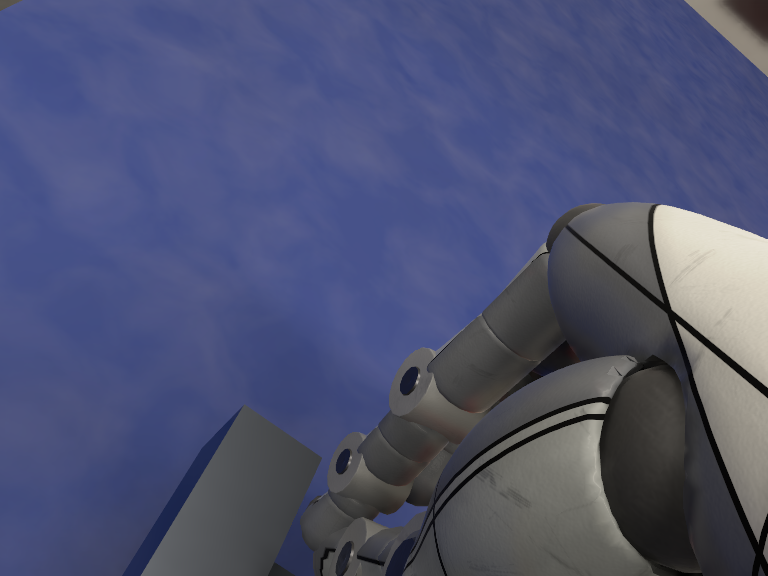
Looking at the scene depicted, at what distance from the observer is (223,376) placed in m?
0.315

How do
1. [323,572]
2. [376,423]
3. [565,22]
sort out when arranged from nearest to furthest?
[323,572]
[376,423]
[565,22]

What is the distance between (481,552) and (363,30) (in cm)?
50.9

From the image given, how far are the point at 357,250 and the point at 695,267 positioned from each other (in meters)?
0.321

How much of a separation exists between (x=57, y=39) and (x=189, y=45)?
0.255 ft

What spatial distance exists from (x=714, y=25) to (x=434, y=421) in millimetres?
1868

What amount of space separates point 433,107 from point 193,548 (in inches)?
16.37

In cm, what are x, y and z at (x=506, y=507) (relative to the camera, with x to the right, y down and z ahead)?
(1.5, 2.7, 9.0)

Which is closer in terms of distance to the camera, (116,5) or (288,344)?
(288,344)

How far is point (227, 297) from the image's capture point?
34.0cm

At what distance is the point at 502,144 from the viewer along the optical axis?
572mm

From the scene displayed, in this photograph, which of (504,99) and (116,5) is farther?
(504,99)

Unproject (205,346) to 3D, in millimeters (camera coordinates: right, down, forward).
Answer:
(-78, 26, 318)

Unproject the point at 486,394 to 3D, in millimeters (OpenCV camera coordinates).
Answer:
(22, 23, 154)

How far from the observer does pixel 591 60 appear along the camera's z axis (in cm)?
79.0

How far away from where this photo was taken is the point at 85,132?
0.346 meters

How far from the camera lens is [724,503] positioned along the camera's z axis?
68mm

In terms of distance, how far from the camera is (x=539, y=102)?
0.654 meters

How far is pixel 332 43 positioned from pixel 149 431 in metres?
0.330

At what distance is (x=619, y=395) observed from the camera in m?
0.088

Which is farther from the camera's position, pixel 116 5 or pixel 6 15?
pixel 116 5

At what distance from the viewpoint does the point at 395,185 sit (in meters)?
0.462

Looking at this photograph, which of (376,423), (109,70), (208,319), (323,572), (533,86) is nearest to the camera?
(323,572)
